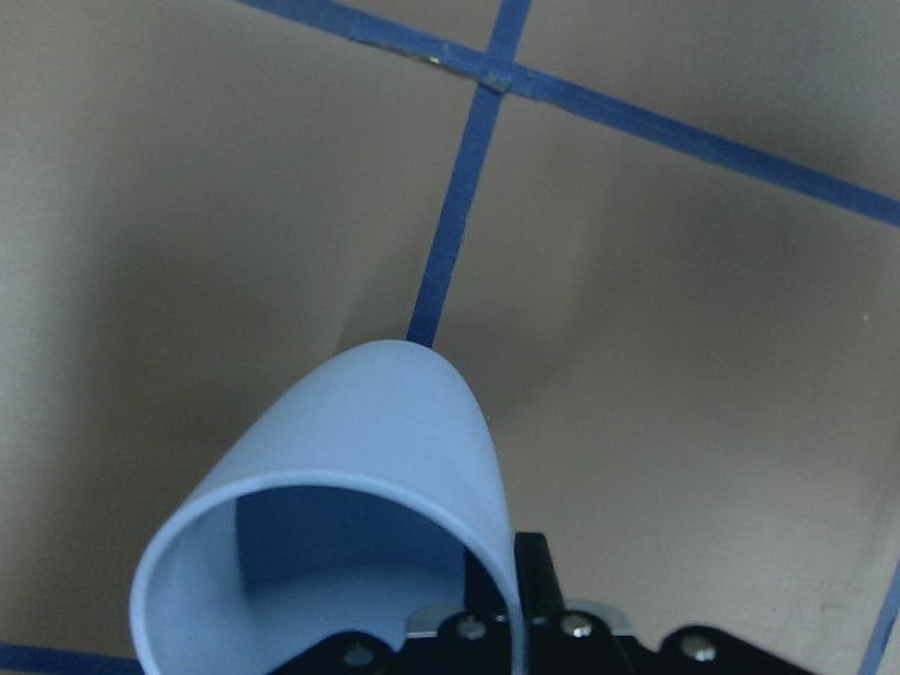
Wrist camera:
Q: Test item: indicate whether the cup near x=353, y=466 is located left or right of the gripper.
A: From what I can see, left.
